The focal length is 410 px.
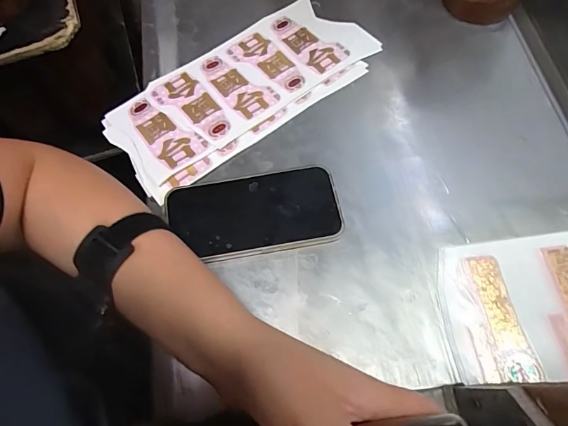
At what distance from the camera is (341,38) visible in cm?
47.1

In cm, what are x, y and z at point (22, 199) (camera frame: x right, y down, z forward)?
(-19.5, -1.0, 28.8)

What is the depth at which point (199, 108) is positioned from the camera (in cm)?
42.2

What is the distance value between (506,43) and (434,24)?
8.0 cm

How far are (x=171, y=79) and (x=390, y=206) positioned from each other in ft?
0.868

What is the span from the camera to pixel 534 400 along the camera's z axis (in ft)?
0.777

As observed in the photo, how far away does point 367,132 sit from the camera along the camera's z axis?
0.421 metres

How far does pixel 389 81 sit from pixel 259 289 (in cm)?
26.6

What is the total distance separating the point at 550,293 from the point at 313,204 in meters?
0.211

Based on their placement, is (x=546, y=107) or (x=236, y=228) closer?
(x=236, y=228)

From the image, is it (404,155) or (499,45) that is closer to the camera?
(404,155)

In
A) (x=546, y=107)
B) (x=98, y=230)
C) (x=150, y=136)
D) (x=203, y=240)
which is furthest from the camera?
(x=546, y=107)

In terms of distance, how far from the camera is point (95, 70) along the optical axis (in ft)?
1.689

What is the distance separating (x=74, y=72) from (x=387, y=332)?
0.478 meters

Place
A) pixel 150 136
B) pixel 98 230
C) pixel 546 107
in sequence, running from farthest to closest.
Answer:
pixel 546 107
pixel 150 136
pixel 98 230

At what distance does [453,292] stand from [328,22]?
0.329 meters

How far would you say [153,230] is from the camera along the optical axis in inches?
11.21

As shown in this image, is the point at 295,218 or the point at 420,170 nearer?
the point at 295,218

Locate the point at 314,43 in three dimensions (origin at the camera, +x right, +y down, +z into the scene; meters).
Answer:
(0.034, -0.193, 0.467)

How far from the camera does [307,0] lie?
1.619 feet

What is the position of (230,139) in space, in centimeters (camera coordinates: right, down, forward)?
(-5.5, -7.5, 41.0)

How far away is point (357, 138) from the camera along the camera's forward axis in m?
0.418

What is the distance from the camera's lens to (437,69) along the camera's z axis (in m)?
0.467
